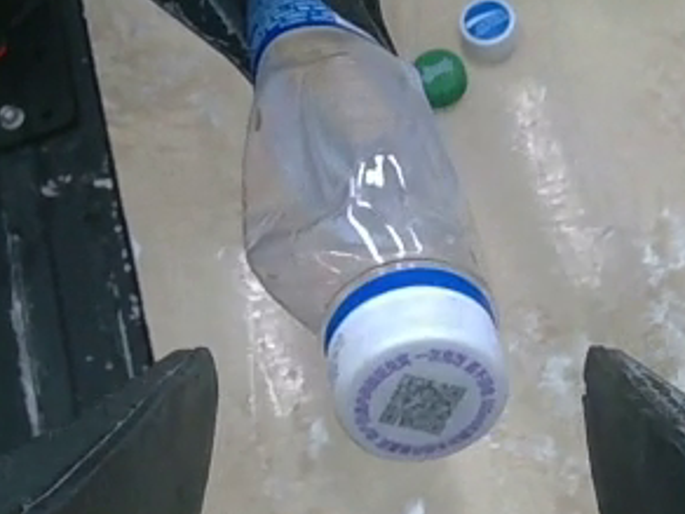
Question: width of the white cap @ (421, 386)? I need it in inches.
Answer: I'd put it at 1.1 in.

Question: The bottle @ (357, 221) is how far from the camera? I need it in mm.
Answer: Estimated at 173 mm.

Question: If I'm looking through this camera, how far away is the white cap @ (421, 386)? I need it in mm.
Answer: Its depth is about 149 mm.

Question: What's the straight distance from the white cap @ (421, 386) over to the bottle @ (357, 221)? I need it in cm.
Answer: Estimated: 3.8 cm.

